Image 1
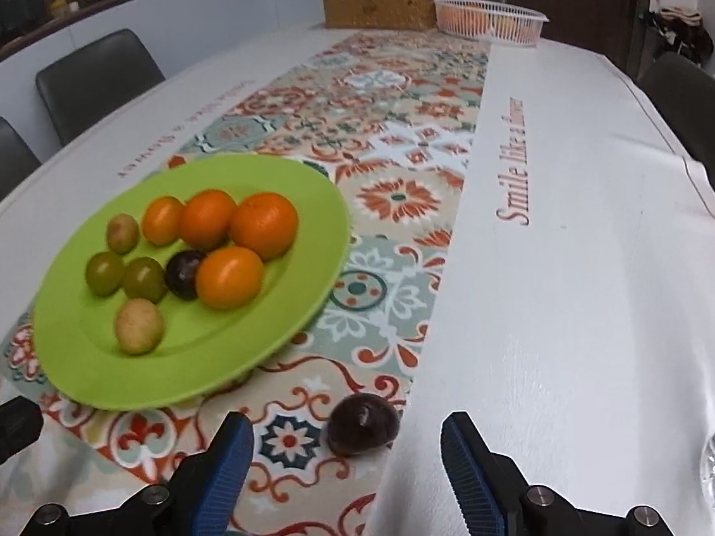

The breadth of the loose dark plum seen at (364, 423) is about 31 mm.
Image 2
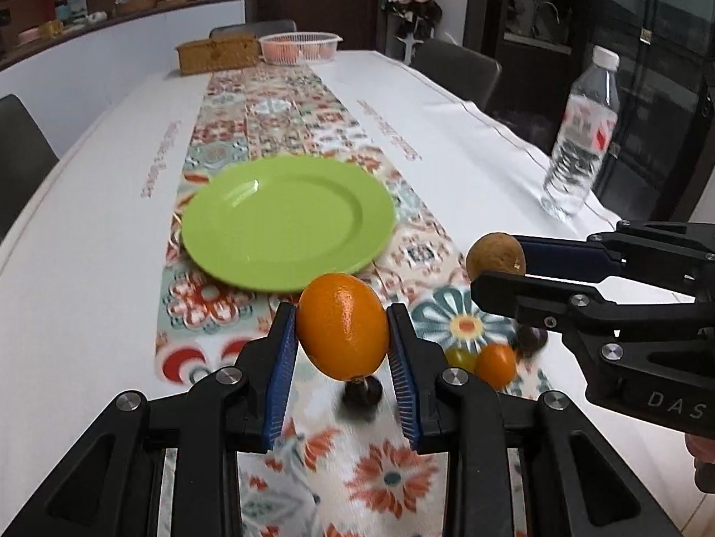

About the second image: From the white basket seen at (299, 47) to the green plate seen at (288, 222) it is 781 mm.
